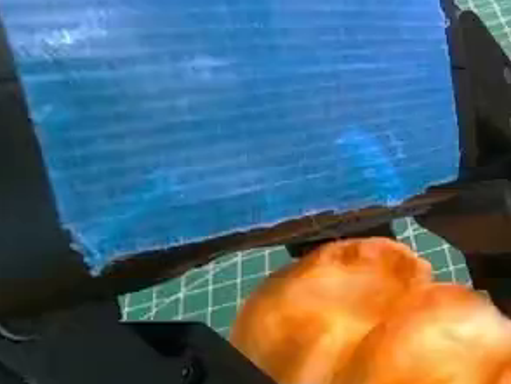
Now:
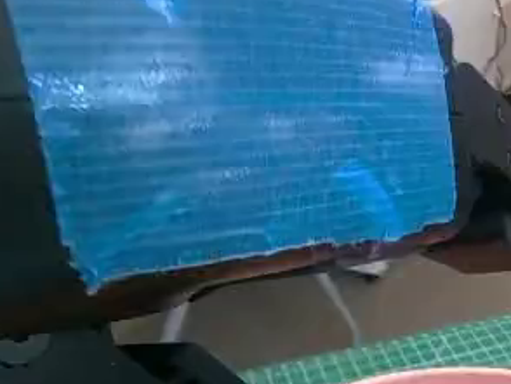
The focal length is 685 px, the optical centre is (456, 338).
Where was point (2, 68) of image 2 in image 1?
on the gripper
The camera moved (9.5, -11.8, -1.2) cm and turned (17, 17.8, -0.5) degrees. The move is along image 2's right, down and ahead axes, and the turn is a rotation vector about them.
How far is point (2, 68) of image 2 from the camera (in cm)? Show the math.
Match in image 1: it moves with the camera, so can't triangulate
Depth by eye ≈ 4.9 cm
